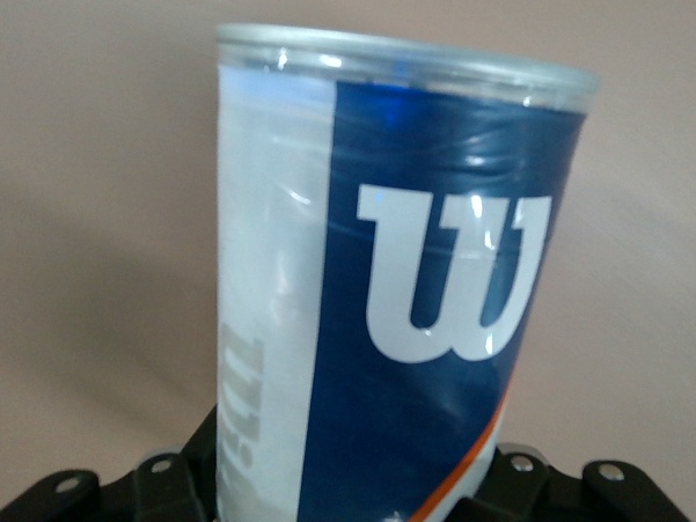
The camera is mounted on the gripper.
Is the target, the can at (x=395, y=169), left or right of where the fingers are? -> right
